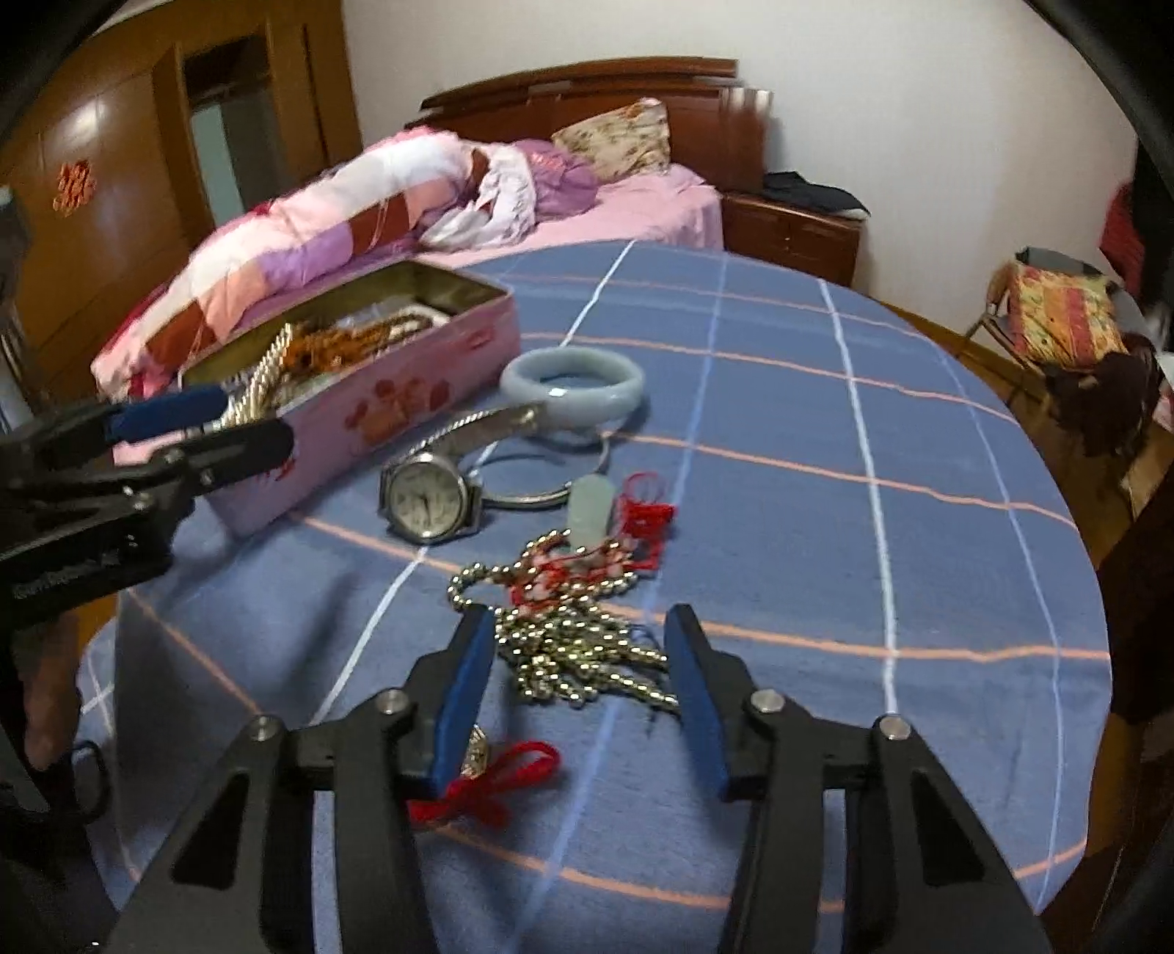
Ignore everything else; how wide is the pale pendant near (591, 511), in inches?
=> Best guess: 0.7 inches.
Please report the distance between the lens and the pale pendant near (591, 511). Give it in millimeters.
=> Looks like 170 millimeters.
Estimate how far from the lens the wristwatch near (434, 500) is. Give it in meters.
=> The depth is 0.172 meters.
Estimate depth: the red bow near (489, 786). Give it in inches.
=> I'd say 4.1 inches.
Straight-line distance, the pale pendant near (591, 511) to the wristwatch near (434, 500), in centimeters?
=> Around 6.2 centimeters, point to point.
